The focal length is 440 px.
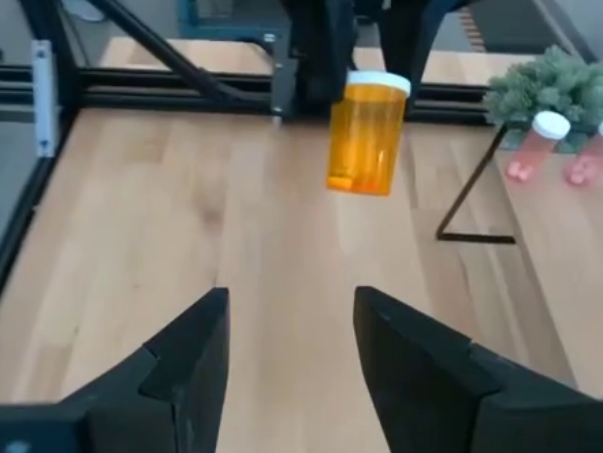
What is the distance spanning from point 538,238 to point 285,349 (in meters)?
0.25

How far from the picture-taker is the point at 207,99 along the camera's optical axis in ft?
2.11

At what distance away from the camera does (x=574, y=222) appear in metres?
0.40

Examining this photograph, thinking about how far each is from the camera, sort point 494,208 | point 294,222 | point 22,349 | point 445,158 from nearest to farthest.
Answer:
point 22,349, point 294,222, point 494,208, point 445,158

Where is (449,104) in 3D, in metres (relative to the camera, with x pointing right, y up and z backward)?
(0.223, 0.186, -0.697)

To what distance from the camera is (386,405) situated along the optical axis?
9.9cm

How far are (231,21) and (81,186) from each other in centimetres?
189.1

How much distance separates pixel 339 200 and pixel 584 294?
0.962 ft

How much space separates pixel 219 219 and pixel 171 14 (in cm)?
204.4

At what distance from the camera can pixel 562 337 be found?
0.33 meters

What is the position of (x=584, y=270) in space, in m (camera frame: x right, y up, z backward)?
(0.223, -0.035, -0.370)

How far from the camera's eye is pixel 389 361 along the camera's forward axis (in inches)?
3.75

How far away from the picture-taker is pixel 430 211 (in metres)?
0.58

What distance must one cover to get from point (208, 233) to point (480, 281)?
323 mm

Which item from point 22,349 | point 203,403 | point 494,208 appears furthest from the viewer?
point 494,208

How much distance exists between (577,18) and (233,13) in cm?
201.6

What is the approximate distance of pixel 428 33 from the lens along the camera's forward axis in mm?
273

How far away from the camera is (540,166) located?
411 mm

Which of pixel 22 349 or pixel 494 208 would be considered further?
pixel 494 208

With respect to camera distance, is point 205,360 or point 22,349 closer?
point 205,360

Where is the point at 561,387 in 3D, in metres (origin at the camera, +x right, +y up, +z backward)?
(0.036, -0.022, -0.064)

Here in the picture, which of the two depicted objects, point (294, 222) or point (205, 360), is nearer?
point (205, 360)

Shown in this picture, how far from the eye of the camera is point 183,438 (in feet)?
0.20
